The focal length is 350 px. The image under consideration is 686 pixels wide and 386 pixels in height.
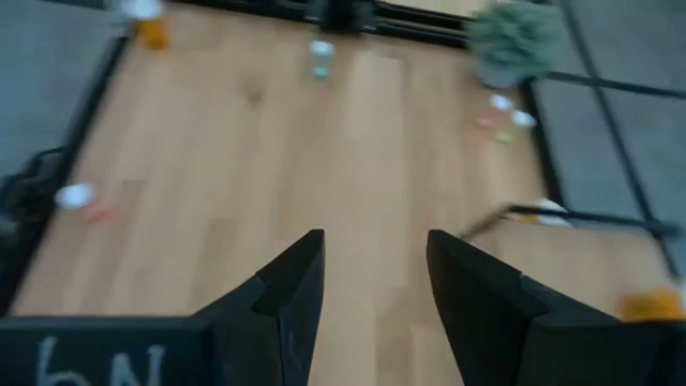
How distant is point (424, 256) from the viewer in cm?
49.3

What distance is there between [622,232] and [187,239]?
52.1 centimetres

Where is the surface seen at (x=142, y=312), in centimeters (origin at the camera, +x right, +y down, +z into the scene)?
(-23.7, 14.1, 40.7)

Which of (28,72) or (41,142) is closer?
(41,142)

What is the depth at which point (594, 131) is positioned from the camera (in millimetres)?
1844

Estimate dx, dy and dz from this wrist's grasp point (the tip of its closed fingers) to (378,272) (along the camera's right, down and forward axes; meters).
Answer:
(0.039, 0.090, 0.363)

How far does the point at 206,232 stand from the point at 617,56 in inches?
108.40

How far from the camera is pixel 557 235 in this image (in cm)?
36.9

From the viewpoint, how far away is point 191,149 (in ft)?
1.671

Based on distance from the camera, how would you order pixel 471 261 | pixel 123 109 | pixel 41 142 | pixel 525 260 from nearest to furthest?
1. pixel 471 261
2. pixel 525 260
3. pixel 123 109
4. pixel 41 142

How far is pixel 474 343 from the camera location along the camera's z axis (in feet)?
0.256

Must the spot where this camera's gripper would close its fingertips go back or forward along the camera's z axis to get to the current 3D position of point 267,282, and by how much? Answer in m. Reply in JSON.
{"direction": "back", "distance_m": 0.038}

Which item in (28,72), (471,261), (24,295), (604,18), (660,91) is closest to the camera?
(471,261)

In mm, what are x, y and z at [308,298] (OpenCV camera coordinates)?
(-8, 25, 82)

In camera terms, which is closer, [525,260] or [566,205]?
[525,260]

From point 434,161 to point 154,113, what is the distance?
444 millimetres

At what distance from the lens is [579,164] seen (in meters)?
1.719

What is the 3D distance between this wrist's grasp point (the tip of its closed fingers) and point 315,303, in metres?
0.026

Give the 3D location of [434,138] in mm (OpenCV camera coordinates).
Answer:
(156, -92, 588)

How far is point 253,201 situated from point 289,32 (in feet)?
1.146

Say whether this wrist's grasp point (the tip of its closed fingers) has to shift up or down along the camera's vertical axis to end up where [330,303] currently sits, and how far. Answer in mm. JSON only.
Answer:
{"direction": "down", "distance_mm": 123}

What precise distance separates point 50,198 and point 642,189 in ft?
7.433

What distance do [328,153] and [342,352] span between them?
28.3 cm

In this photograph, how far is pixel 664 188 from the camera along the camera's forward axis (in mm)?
1737

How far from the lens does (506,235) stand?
0.358 metres

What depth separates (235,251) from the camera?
0.455 metres

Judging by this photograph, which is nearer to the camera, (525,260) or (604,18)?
(525,260)
